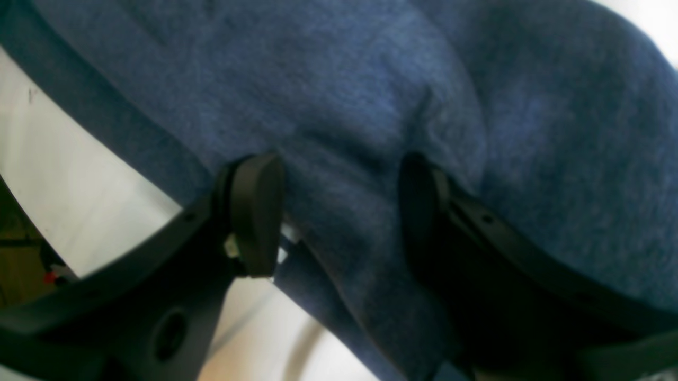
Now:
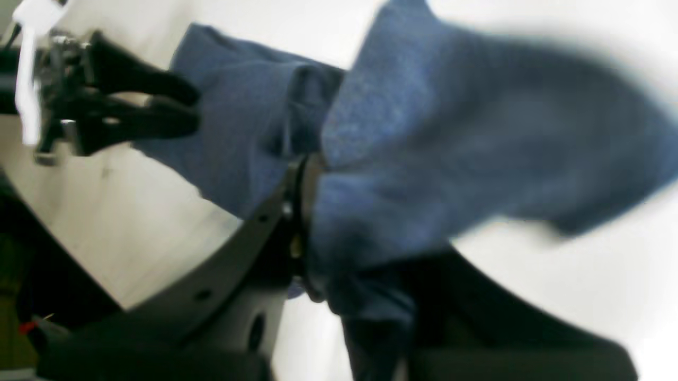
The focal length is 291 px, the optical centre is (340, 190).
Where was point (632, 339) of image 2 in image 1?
out of view
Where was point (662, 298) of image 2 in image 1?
out of view
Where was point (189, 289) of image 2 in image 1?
on the gripper
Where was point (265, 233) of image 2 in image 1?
on the gripper
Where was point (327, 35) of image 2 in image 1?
out of view
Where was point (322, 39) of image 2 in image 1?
out of view
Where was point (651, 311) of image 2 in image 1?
out of view
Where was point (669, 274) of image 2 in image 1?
out of view
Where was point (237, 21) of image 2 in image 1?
out of view
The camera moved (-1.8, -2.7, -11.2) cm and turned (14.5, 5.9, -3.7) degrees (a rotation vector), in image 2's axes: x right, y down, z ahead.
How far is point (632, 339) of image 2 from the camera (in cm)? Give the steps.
Match in image 1: out of view, so can't triangulate
Estimated depth ≈ 19.7 cm
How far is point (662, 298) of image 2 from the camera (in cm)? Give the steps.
Match in image 1: out of view, so can't triangulate
Estimated depth ≈ 19.9 cm
